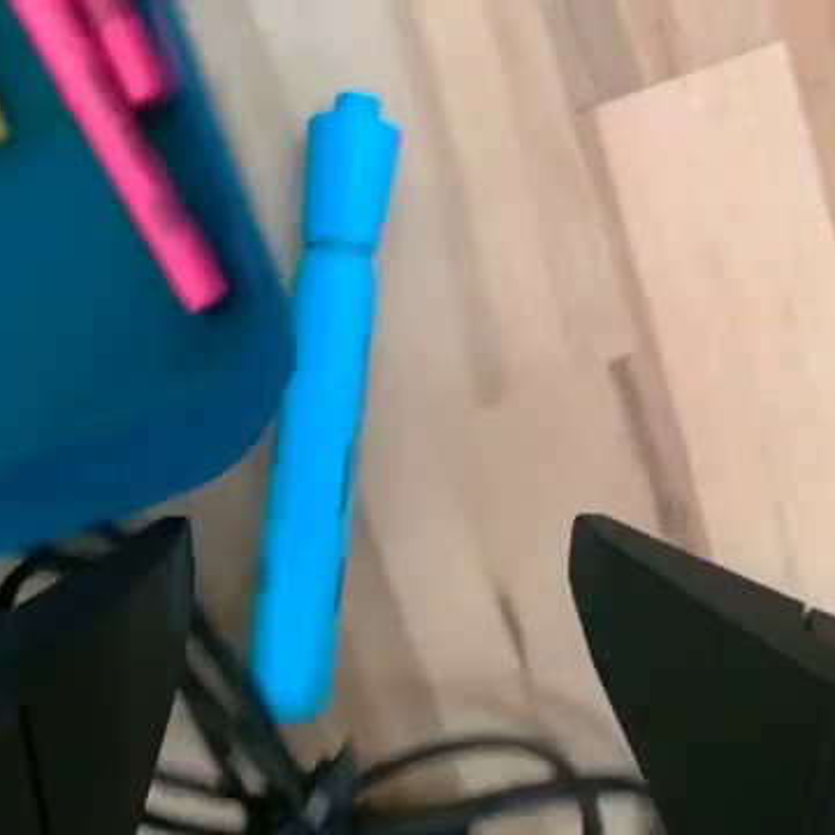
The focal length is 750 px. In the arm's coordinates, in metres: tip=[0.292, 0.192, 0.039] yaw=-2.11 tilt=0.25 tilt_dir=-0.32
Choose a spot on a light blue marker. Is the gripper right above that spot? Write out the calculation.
Light blue marker: at (316, 397)
Where the gripper would land: (383, 487)
Error right in the picture ≈ -0.013 m
Error up in the picture ≈ 0.020 m
Picture right, in the arm's axes = (cos(yaw), sin(yaw)) = (cos(-2.11), sin(-2.11)) = (-0.513, -0.858)
Picture up, in the arm's axes = (-sin(yaw), cos(yaw)) = (0.858, -0.513)
Move = error right × picture right + error up × picture up = -0.013 × (-0.513, -0.858) + 0.020 × (0.858, -0.513) = (0.024, 0.001) m
Goal = tip + move = (0.292, 0.192) + (0.024, 0.001) = (0.316, 0.193) m
Length of the move = √(0.024² + 0.001²) = 0.024 m
Lined up (within 0.02 m)? 0.024 ≥ 0.02, so no
